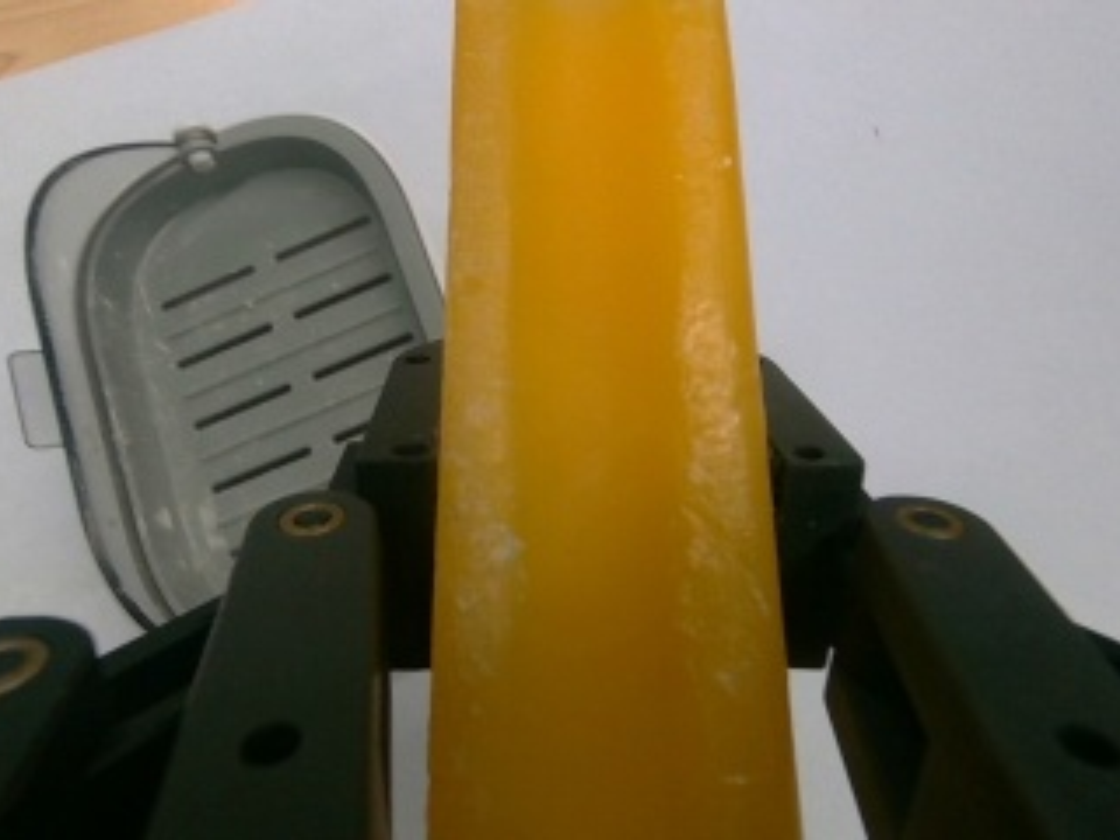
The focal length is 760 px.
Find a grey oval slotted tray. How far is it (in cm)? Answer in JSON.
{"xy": [246, 299], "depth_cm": 18.5}
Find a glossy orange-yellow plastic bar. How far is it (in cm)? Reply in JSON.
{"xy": [607, 705], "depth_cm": 6.8}
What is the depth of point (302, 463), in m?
0.176
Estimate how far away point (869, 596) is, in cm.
7.4
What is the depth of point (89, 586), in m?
0.193
